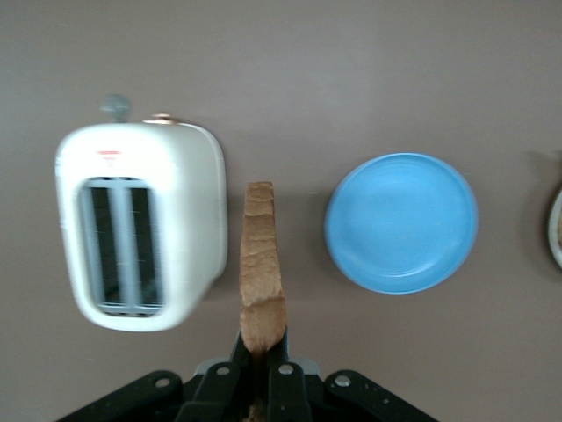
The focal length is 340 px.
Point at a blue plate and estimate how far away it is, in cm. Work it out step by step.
Position in the image: (400, 226)
Edge pixels: (325, 223), (477, 223)
Size in the image = 477 - 325 = 152 px
Physical size ≈ 20.3 cm
Depth = focal length × physical size / size in the image = 340 × 20.3 / 152 = 45.4 cm
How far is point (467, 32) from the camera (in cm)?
42.2
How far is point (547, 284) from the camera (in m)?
0.490
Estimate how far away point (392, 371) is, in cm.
54.0
